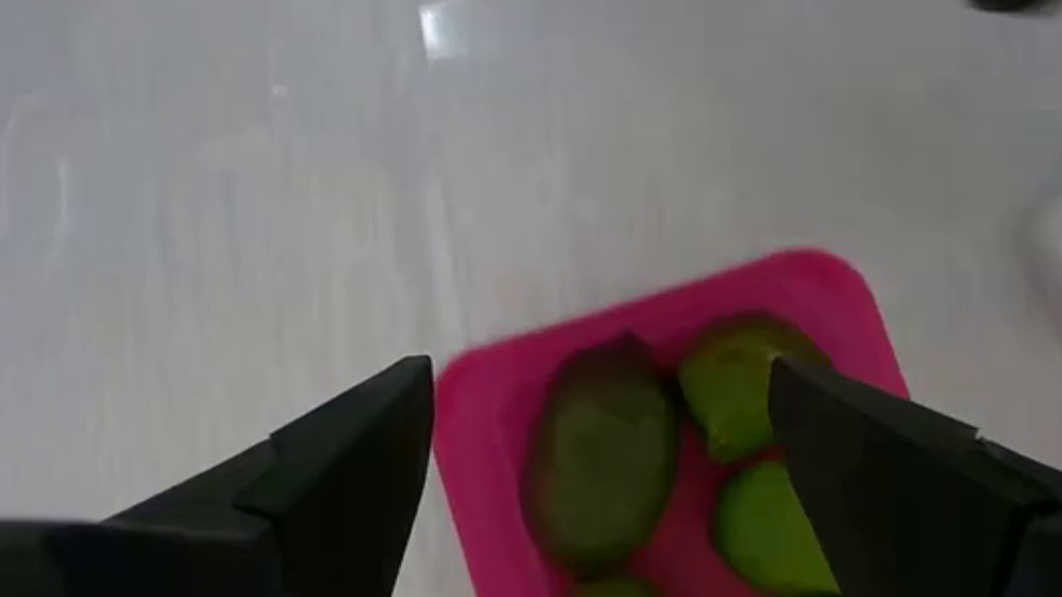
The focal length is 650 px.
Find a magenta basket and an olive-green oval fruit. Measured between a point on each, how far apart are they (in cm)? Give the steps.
Magenta basket: pixel (803, 284), depth ≈ 19.6 cm
Olive-green oval fruit: pixel (603, 448), depth ≈ 19.0 cm
Difference in the image plane ≈ 7.8 cm
Depth difference = 19.6 − 19.0 = 0.6 cm
Total distance = √(difference in the image plane² + depth difference²) = √(7.8² + 0.6²) = 7.8 cm
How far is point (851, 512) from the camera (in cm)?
8.4
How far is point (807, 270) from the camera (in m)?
0.195
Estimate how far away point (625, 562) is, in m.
0.195
